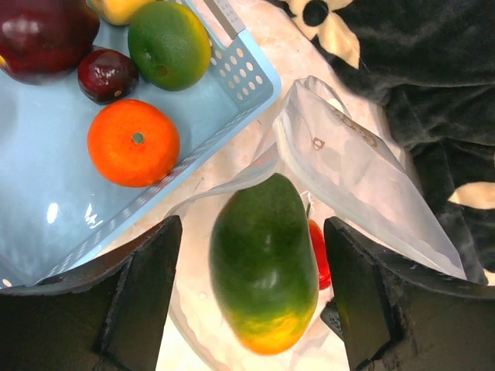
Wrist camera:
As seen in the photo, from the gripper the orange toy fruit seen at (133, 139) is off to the left.
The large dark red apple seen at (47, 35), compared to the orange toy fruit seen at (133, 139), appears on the left side in the image.
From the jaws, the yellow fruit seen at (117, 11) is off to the left as seen in the photo.
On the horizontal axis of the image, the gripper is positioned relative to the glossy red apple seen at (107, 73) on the right.
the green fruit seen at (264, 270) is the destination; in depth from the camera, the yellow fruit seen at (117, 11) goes closer
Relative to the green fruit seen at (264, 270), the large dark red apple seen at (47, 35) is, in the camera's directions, 15.6 cm left, 14.9 cm up and 8.5 cm forward.
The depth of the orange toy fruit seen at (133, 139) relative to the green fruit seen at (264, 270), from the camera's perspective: farther.
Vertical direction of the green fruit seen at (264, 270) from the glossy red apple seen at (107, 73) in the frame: down
